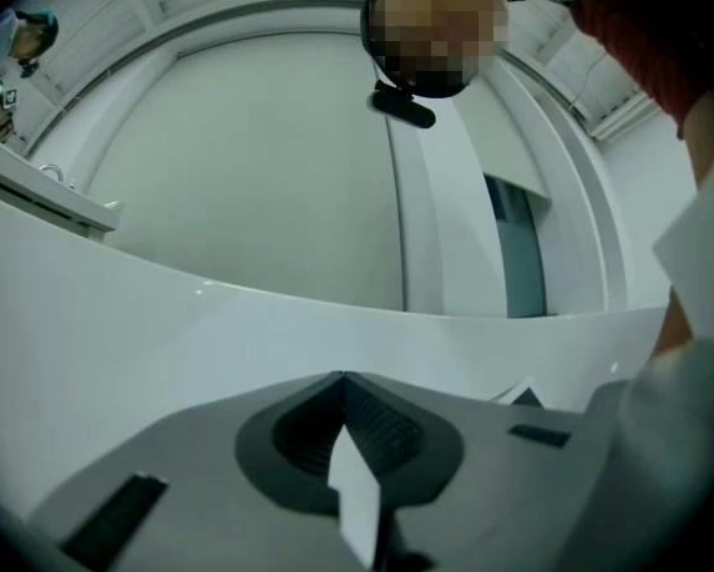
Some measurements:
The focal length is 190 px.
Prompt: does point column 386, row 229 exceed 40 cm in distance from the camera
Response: yes

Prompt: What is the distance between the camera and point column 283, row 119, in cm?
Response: approx. 55.8 cm

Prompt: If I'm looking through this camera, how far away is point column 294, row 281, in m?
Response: approx. 0.491 m

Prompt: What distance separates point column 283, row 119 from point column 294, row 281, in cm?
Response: approx. 66.9 cm

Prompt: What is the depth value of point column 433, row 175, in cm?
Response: approx. 42.4 cm

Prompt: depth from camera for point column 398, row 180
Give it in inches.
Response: approx. 23.4 in

